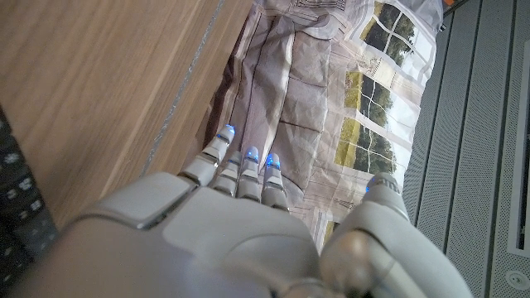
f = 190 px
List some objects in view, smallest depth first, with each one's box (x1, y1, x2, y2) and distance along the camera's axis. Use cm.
gray perforated metal panel: [446, 0, 513, 296], 104.5 cm
gray perforated metal panel: [417, 0, 480, 250], 124.4 cm
gray perforated metal panel: [402, 14, 453, 224], 137.5 cm

